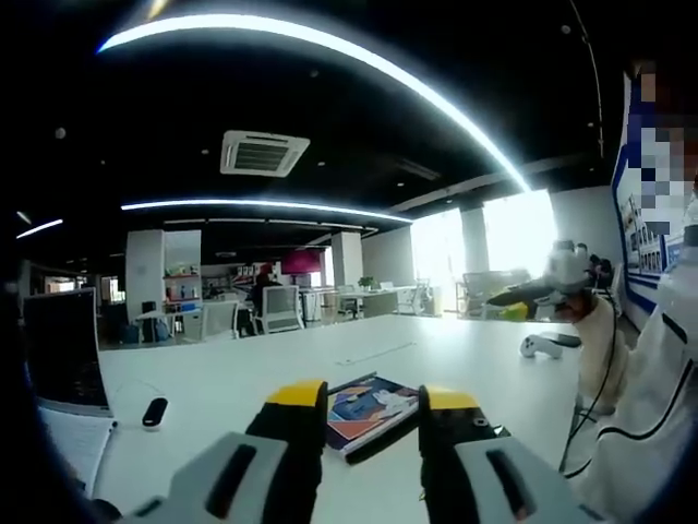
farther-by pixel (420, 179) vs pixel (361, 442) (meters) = 3.3
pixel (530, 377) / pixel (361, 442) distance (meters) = 0.4
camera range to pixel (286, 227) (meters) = 4.9
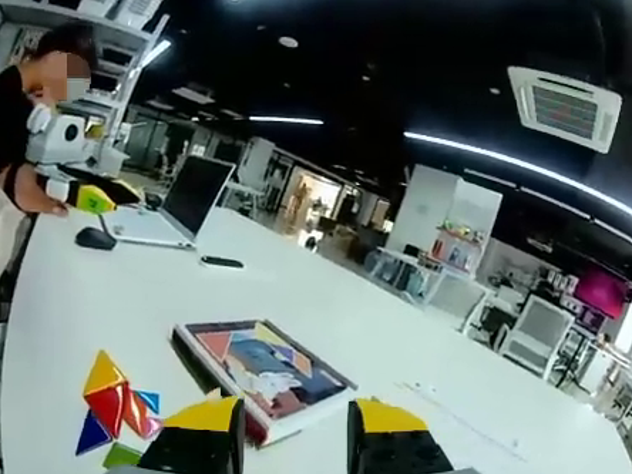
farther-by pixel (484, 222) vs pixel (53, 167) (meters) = 3.3
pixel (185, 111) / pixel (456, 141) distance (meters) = 4.5
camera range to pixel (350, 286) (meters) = 1.0
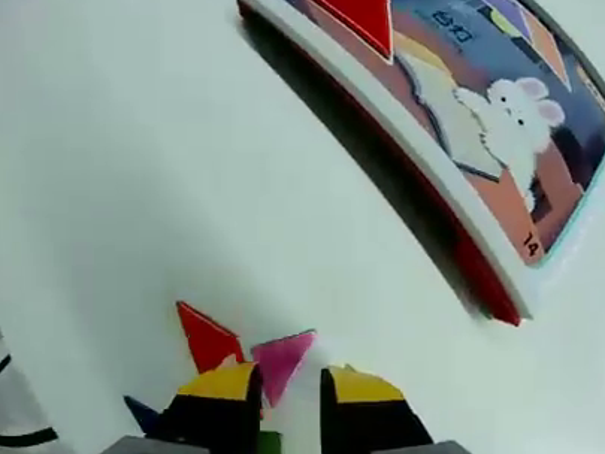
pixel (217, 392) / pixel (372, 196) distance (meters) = 0.1
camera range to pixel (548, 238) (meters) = 0.1
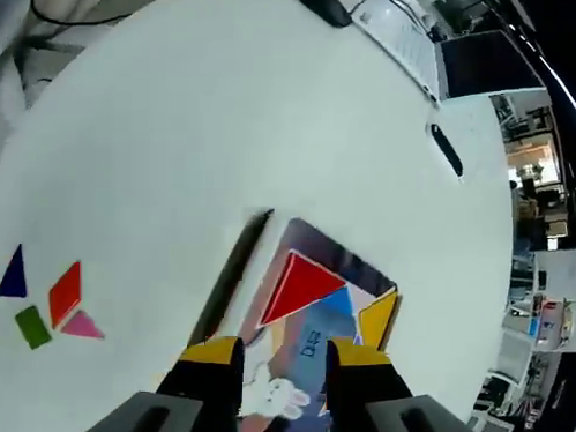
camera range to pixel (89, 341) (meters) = 0.1
